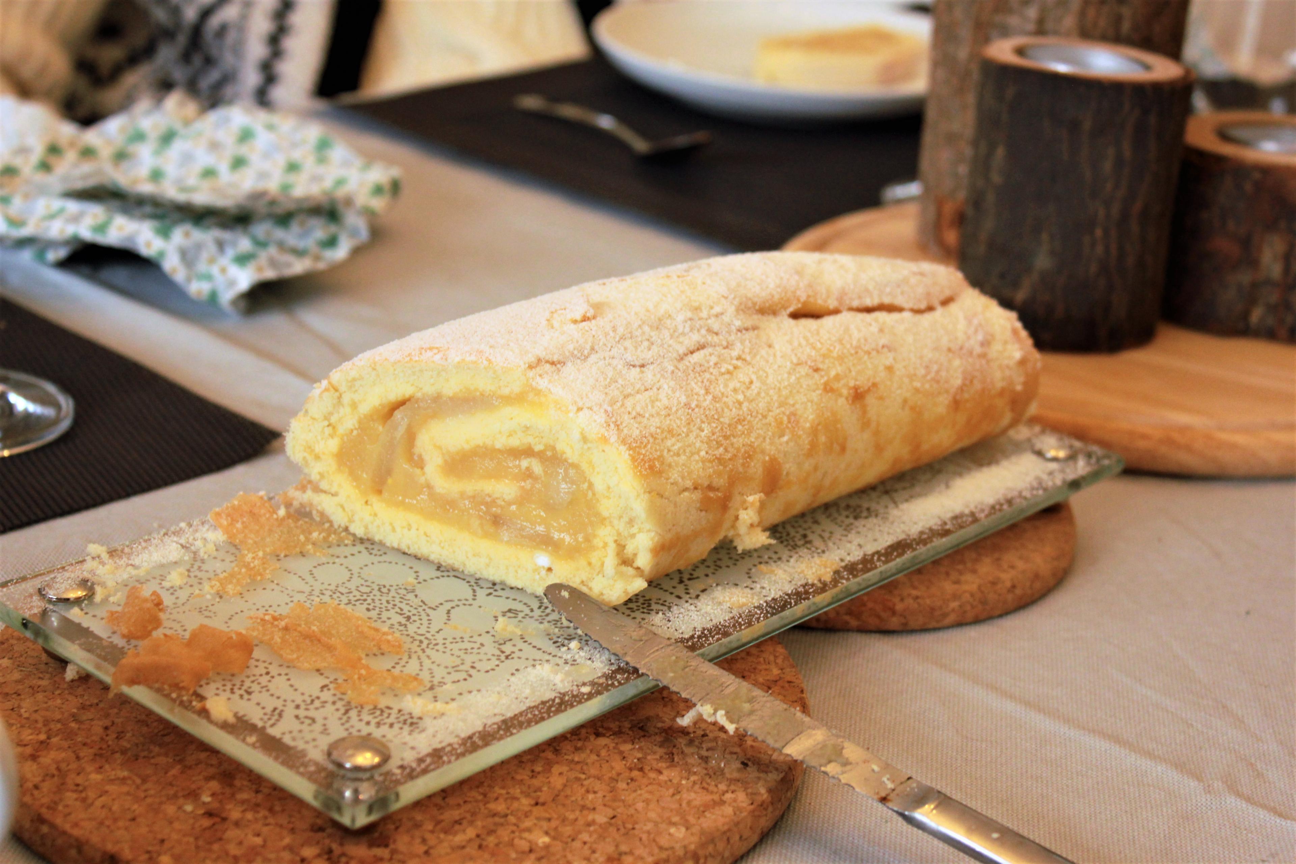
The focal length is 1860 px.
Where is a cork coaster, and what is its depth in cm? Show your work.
Pixel: (968, 579)
Edges: (805, 626), (1075, 540)
Size in pixels = √((1075 - 805)² + (626 - 540)²) = 283 px
Physical size ≈ 8.8 cm
Distance = focal length × physical size / size in pixels = 1860 × 8.8 / 283 = 57.8 cm
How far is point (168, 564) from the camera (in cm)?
53.2
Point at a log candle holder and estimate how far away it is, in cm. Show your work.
Pixel: (1073, 187)
Edges: (1071, 350), (1076, 39)
Size in pixels = √((1076 - 1071)² + (350 - 39)²) = 311 px
Physical size ≈ 11.8 cm
Distance = focal length × physical size / size in pixels = 1860 × 11.8 / 311 = 70.6 cm
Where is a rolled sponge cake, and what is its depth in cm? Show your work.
Pixel: (656, 413)
Edges: (308, 476), (1029, 341)
Size in pixels = √((1029 - 308)² + (476 - 341)²) = 734 px
Physical size ≈ 21.7 cm
Distance = focal length × physical size / size in pixels = 1860 × 21.7 / 734 = 55.0 cm
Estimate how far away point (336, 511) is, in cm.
56.0
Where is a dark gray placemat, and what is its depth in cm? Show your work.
Pixel: (682, 194)
Edges: (351, 105), (911, 175)
Size in pixels = √((911 - 351)² + (175 - 105)²) = 564 px
Physical size ≈ 28.4 cm
Distance = focal length × physical size / size in pixels = 1860 × 28.4 / 564 = 93.7 cm
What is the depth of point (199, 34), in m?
1.18
